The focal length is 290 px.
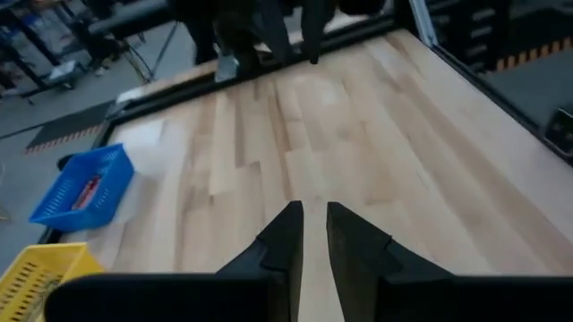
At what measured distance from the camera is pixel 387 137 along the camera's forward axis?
43.3 cm

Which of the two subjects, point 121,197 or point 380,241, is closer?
point 380,241

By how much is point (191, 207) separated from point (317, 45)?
13.15 inches

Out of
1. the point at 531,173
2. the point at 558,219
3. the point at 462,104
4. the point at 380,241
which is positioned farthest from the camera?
the point at 462,104

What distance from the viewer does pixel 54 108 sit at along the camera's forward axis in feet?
11.011

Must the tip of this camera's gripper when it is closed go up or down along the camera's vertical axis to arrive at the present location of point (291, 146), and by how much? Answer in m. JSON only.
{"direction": "up", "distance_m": 0.048}

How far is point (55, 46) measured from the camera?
418.7cm

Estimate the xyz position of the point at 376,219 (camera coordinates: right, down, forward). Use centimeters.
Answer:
(10.5, 6.7, 34.7)

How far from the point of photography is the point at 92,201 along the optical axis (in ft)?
1.449

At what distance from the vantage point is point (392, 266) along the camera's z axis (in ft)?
0.200

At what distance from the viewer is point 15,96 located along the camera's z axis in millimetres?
3999

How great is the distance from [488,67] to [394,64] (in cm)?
35.4

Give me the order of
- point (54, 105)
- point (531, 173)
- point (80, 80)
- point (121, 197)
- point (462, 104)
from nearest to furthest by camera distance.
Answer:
point (531, 173), point (462, 104), point (121, 197), point (54, 105), point (80, 80)

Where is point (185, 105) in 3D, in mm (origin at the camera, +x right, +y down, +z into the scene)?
(-242, -135, 678)

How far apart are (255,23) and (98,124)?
311.4cm

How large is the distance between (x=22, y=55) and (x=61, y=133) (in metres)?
1.881

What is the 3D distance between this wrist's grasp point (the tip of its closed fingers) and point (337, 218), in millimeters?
20

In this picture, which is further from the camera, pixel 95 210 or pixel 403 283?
pixel 95 210

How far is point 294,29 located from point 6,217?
2.610 meters

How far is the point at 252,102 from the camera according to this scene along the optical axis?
0.607 metres

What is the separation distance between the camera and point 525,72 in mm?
1700

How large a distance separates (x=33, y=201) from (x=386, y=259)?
2.893 meters

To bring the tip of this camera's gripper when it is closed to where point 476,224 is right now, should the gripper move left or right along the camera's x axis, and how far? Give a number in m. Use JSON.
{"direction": "right", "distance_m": 0.192}

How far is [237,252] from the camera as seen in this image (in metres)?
0.370

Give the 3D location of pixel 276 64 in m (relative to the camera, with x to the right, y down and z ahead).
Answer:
(-0.029, -0.225, 0.659)

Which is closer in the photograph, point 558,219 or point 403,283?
point 403,283

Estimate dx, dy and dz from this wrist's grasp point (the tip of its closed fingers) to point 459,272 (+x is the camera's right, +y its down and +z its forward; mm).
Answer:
(157, 88, 173)
